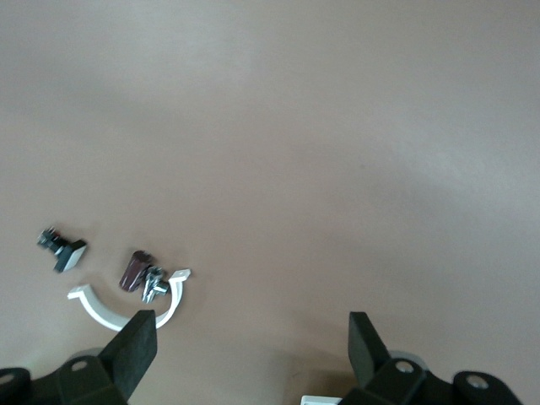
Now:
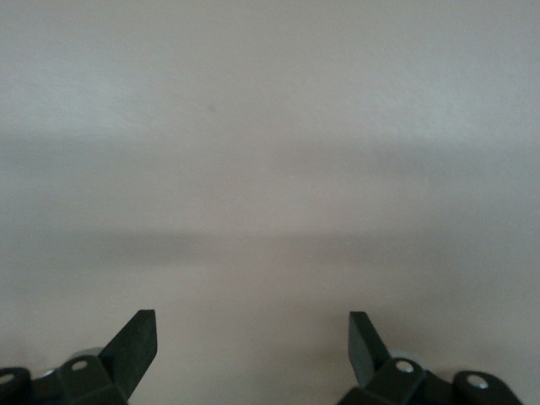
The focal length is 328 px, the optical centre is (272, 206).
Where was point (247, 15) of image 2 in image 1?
[410, 128]
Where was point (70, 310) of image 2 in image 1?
[219, 241]
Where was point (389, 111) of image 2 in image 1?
[458, 212]
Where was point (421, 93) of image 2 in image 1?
[480, 210]
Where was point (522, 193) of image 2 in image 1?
[507, 288]
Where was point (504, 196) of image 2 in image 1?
[496, 285]
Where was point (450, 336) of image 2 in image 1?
[424, 349]
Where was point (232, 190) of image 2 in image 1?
[349, 216]
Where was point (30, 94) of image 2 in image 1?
[268, 116]
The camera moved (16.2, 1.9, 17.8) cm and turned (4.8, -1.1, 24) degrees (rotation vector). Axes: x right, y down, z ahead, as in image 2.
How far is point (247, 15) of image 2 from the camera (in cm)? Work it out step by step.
Match in image 1: (410, 128)
Lens distortion: small
Corrected for the turn = (410, 128) rotated by (-4.8, 1.1, -24) degrees = (377, 106)
Parallax in x = 377 - 247 = 130 px
Pixels from centre = 377 - 272 = 105 px
Depth = (focal length × move right - pixels from centre × move ahead) / parallax = (328 × 16.2 - 105 × 17.8) / 130 = (5313.6 - 1869) / 130 = 3444.6 / 130 = 26.5 cm
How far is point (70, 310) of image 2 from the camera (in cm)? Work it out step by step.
Match in image 1: (219, 241)
Lens distortion: small
Corrected for the turn = (219, 241) rotated by (-4.8, 1.1, -24) degrees = (249, 286)
Parallax in x = 249 - 70 = 179 px
Pixels from centre = 249 - 272 = -23 px
Depth = (focal length × move right - pixels from centre × move ahead) / parallax = (328 × 16.2 - (-23) × 17.8) / 179 = (5313.6 - (-409.4)) / 179 = 5723 / 179 = 32.0 cm
